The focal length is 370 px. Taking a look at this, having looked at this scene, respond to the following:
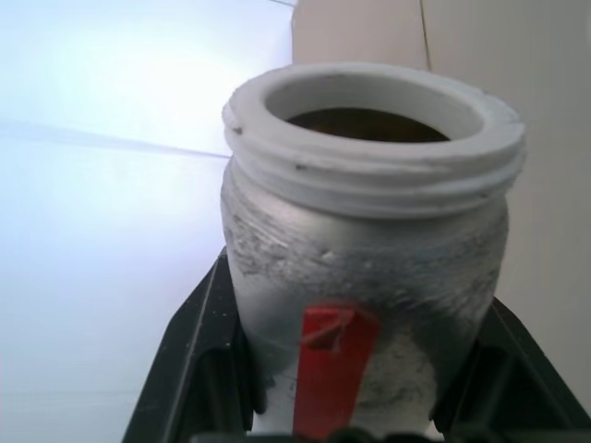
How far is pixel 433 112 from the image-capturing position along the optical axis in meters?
0.060

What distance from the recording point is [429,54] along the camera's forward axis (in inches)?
12.38

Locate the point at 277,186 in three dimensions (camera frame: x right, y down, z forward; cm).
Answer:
(-0.3, -0.5, 5.0)

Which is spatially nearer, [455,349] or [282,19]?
[455,349]

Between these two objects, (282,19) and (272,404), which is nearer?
(272,404)

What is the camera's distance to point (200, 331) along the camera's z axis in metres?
0.061

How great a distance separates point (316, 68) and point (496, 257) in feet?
0.140

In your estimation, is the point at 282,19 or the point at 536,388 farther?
the point at 282,19

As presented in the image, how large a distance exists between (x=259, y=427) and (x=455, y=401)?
0.038 metres

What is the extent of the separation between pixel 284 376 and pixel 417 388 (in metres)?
0.022

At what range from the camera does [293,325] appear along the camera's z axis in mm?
56

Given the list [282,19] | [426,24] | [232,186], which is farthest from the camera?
[282,19]

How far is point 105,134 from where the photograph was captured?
24.58 inches

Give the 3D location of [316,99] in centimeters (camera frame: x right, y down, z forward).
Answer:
(0.3, -2.1, 6.2)

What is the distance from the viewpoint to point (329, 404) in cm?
6.0

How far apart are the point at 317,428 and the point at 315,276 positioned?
0.031 meters

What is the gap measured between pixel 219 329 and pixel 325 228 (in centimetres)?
2.7

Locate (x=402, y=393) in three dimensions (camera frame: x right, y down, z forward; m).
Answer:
(0.018, 0.029, 0.060)

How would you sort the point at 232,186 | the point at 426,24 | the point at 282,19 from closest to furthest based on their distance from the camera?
the point at 232,186, the point at 426,24, the point at 282,19

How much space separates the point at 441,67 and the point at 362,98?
28.0cm

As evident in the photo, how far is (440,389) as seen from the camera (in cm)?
6.4

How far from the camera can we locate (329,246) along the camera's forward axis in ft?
0.167

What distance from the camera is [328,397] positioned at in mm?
59
